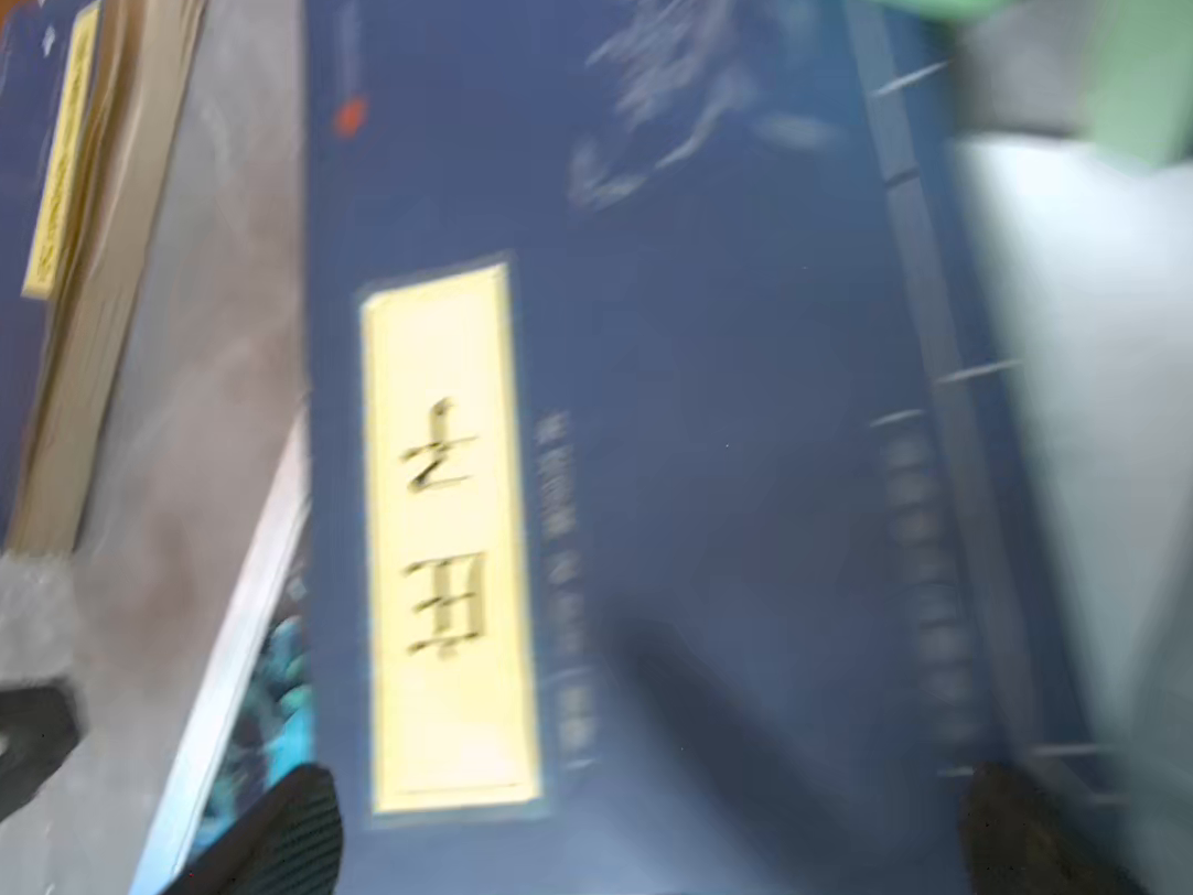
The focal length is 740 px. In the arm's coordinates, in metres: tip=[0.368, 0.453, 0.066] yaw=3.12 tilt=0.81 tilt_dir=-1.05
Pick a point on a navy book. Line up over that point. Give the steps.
Navy book: pixel (684, 634)
Going straight down, the gripper lands at: (719, 750)
Gap right in the image ≈ -0.006 m
Gap up in the image ≈ 0.016 m
Image right, in the arm's axes = (cos(yaw), sin(yaw)) = (cos(3.12), sin(3.12)) = (-1.000, 0.022)
Image up, in the arm's axes = (-sin(yaw), cos(yaw)) = (-0.022, -1.000)
Move = gap right × image right + gap up × image up = -0.006 × (-1.000, 0.022) + 0.016 × (-0.022, -1.000) = (0.006, -0.016) m
Goal = tip + move = (0.368, 0.453) + (0.006, -0.016) = (0.374, 0.437) m
Distance to move = √(0.006² + (-0.016)²) = 0.017 m
Already lined up (within 0.02 m)? 0.017 < 0.02, so yes
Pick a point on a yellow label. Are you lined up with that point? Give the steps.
Yellow label: pixel (455, 712)
Going straight down, the gripper lands at: (719, 750)
Gap right in the image ≈ -0.048 m
Gap up in the image ≈ 0.002 m
Image right, in the arm's axes = (cos(yaw), sin(yaw)) = (cos(3.12), sin(3.12)) = (-1.000, 0.022)
Image up, in the arm's axes = (-sin(yaw), cos(yaw)) = (-0.022, -1.000)
Move = gap right × image right + gap up × image up = -0.048 × (-1.000, 0.022) + 0.002 × (-0.022, -1.000) = (0.048, -0.003) m
Goal = tip + move = (0.368, 0.453) + (0.048, -0.003) = (0.416, 0.450) m
Distance to move = √(0.048² + (-0.003)²) = 0.048 m
Lined up (within 0.02 m)? 0.048 ≥ 0.02, so no
